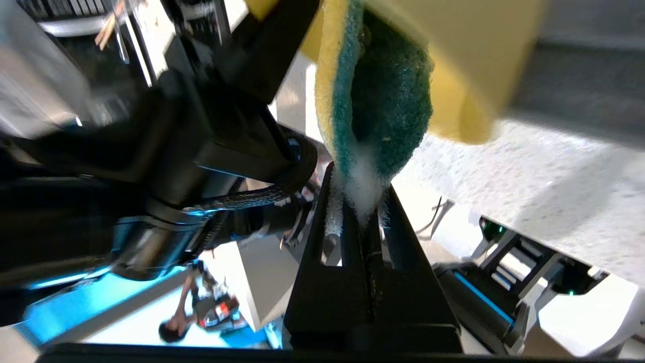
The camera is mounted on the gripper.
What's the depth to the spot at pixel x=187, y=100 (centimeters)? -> Roughly 17cm from the viewpoint.
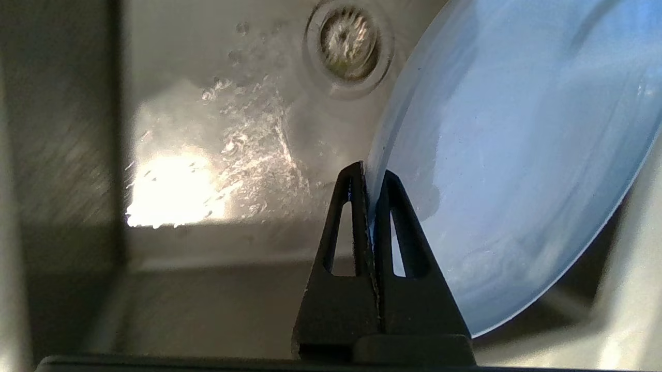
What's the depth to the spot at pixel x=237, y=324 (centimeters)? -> Roughly 32cm from the viewpoint.
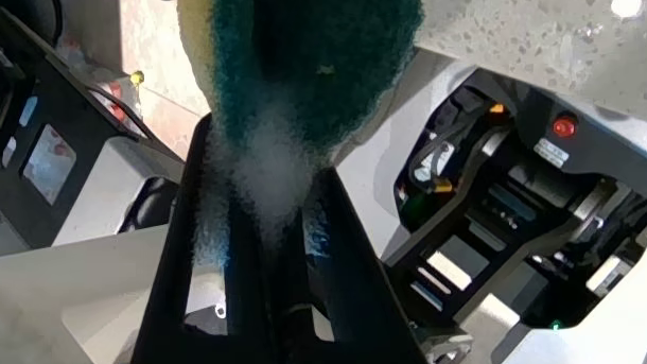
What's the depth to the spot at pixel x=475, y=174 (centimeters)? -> Roughly 107cm from the viewpoint.
